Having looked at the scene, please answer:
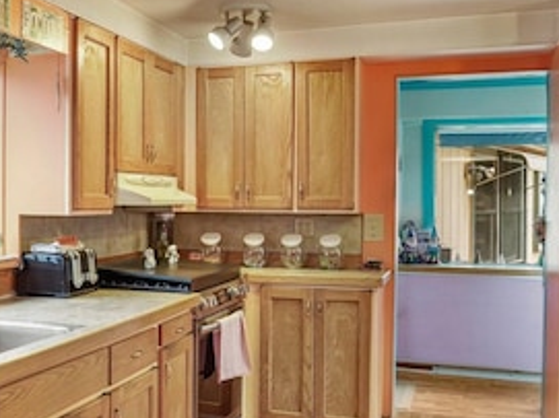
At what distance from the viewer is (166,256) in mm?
4540

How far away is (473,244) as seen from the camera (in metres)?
5.99

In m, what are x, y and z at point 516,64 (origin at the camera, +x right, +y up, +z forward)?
(1.32, 0.83, 4.33)

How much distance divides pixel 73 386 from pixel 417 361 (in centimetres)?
398

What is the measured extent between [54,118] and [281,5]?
1.42 metres

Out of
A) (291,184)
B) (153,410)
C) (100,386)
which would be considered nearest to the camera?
(100,386)

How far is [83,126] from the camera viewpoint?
3.15m

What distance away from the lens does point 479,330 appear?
18.6ft

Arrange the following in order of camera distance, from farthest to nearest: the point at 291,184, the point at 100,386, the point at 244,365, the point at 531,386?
the point at 531,386, the point at 291,184, the point at 244,365, the point at 100,386

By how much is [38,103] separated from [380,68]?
221 cm

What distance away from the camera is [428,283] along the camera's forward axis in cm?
573

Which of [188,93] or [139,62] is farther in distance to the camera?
[188,93]

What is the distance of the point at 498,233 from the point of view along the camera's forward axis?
19.6 ft

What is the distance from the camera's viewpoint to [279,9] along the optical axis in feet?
12.8

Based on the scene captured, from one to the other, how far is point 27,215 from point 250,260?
1805 millimetres

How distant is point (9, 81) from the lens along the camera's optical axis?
10.1ft

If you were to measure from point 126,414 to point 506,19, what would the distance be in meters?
2.98

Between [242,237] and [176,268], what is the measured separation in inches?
30.6

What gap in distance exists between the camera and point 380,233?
4514 mm

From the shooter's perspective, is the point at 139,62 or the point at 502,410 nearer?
the point at 139,62

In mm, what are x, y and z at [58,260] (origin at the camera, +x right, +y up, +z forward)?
(-997, -234, 3111)

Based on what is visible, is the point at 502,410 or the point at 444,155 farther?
the point at 444,155

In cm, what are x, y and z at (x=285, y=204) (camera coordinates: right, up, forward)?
(2, 3, 444)
